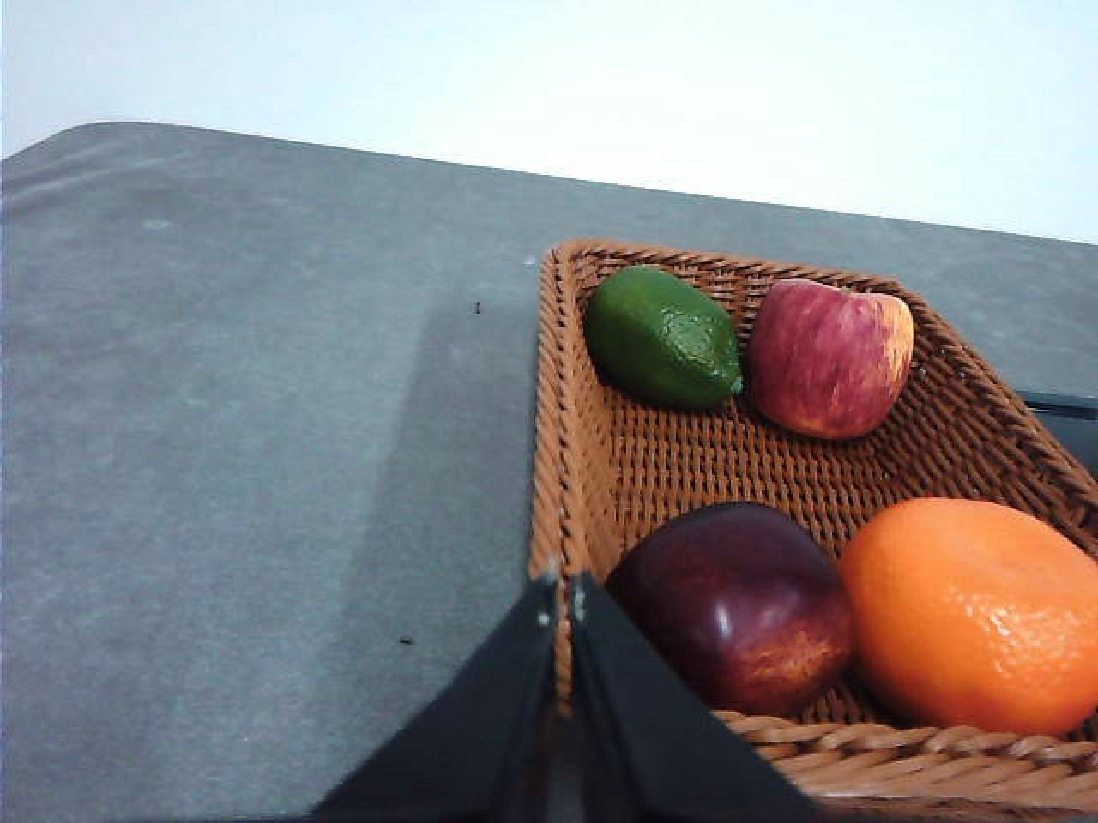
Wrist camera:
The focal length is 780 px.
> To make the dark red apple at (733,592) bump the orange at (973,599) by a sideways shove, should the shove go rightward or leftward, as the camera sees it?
rightward
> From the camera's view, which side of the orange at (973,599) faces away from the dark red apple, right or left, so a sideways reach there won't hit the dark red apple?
right
